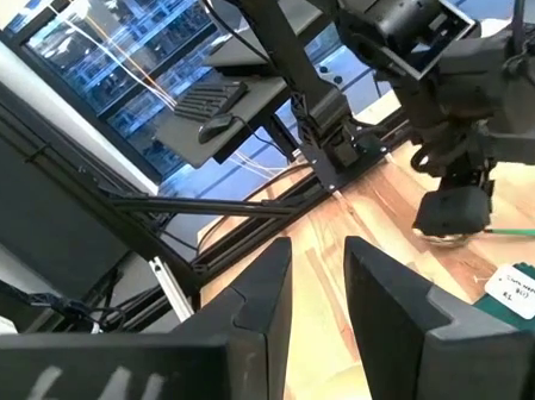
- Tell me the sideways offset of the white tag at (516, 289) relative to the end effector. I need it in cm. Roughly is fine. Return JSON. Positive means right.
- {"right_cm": 21}
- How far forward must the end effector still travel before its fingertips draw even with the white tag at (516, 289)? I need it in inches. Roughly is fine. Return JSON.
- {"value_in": 9}
